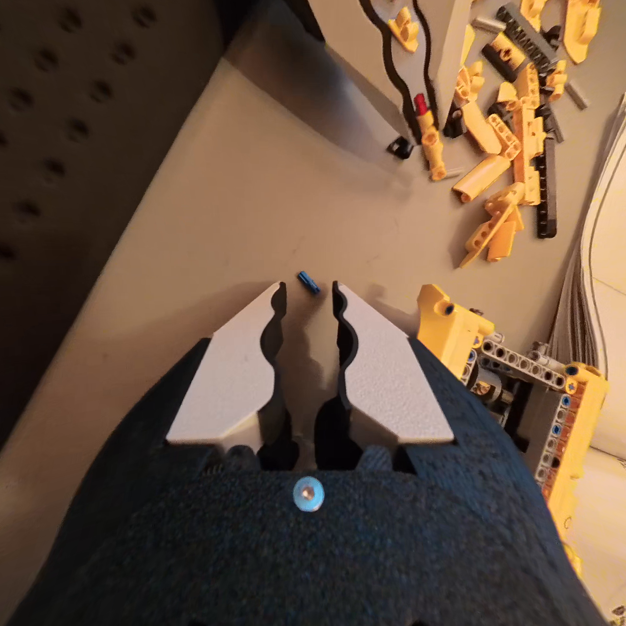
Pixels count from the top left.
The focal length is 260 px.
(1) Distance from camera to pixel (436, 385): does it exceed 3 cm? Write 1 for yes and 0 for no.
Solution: 1
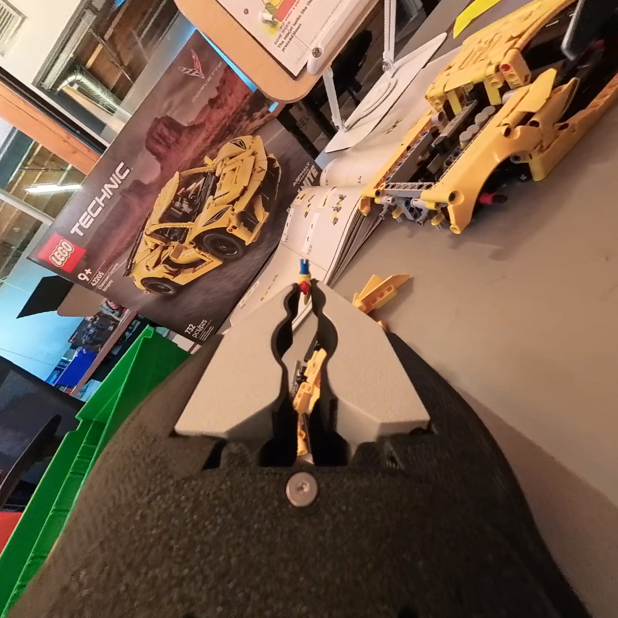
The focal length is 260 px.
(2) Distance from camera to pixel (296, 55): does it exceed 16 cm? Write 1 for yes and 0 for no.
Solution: 1
